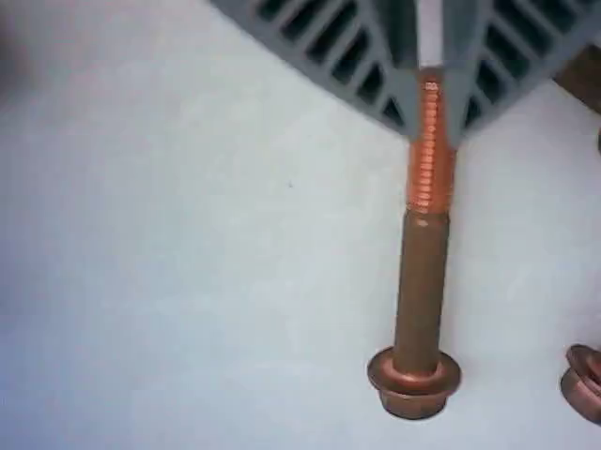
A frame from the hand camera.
> Looking at this photo, what's the depth of pixel (46, 307)?
A) 6.7 inches
B) 2.5 inches
C) 4.1 inches
A
> How far does the camera sit from pixel (245, 369)?
A) 10.0 inches
B) 6.4 inches
B
> Depth to pixel (33, 371), please.
A) 6.4 inches
B) 2.1 inches
C) 3.0 inches
D) 4.4 inches
A
